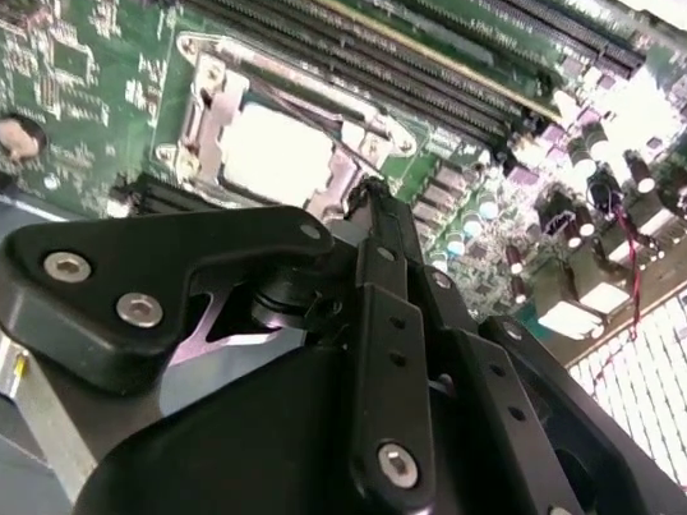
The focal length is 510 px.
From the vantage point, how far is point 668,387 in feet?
0.61

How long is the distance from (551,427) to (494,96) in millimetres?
128

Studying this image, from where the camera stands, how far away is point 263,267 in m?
0.10

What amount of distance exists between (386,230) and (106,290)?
0.08 meters

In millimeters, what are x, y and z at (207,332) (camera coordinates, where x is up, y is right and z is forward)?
(-15, -28, 104)

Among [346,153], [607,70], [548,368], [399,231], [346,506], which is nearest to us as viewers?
[346,506]

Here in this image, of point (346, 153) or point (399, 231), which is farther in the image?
point (346, 153)

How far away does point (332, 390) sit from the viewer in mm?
83

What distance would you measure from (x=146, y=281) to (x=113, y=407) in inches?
0.75

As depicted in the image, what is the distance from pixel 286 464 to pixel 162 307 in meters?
0.03

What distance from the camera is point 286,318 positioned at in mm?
113

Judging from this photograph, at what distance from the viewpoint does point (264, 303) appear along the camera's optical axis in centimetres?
11.1

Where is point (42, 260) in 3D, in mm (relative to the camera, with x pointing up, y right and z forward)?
(0, -44, 73)

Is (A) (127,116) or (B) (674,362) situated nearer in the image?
(B) (674,362)

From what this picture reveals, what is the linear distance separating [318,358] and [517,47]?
0.14m

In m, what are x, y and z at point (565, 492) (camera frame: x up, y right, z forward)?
(-0.034, 0.032, 0.073)

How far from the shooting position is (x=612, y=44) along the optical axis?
0.16 metres

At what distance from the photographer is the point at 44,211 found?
26.3 centimetres

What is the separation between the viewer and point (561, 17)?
6.33 inches

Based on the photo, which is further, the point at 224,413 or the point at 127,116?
the point at 127,116

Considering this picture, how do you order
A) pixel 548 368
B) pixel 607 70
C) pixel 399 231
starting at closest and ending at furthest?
pixel 548 368, pixel 399 231, pixel 607 70

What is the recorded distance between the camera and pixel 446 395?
0.10 meters

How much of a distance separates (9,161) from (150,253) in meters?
0.22
